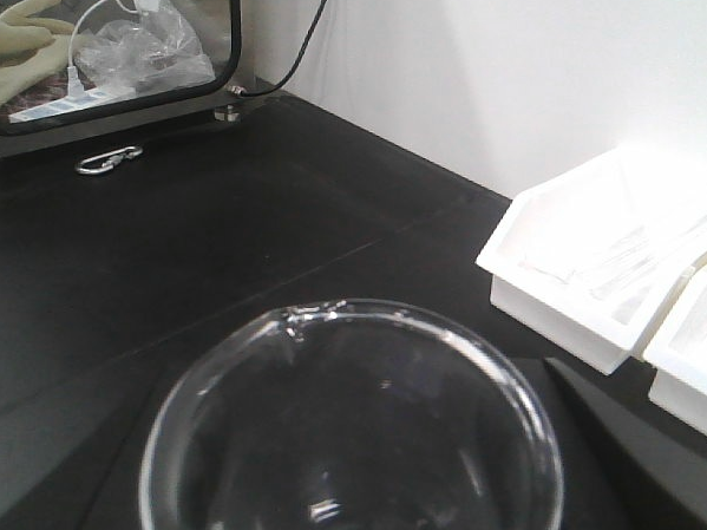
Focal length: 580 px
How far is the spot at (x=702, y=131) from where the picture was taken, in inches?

23.3 inches

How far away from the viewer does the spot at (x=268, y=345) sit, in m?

0.110 meters

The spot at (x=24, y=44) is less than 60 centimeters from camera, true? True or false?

False

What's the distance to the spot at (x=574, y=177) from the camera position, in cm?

62.3 centimeters

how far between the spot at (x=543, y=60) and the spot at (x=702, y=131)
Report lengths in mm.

191 millimeters

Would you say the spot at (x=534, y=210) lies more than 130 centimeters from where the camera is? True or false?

False

